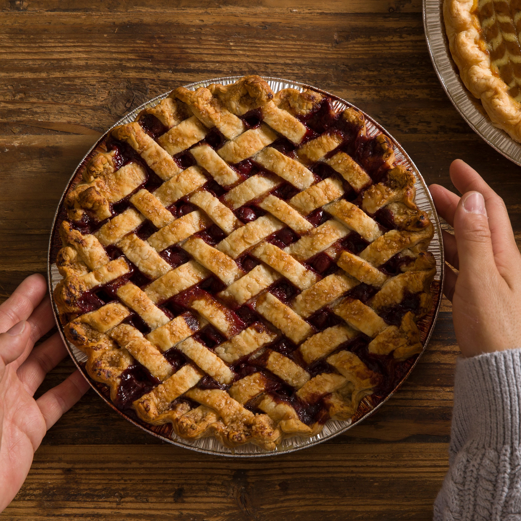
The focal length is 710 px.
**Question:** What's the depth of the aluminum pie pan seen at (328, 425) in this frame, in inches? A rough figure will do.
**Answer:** 18 inches

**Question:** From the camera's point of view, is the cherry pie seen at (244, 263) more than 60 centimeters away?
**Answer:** No

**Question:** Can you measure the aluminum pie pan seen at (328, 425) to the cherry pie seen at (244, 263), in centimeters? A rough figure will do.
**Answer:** 12 centimeters

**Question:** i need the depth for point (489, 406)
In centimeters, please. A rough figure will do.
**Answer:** 42 centimeters

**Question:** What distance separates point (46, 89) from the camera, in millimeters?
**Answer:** 521 millimeters

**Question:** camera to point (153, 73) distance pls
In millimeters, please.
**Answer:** 520 millimeters

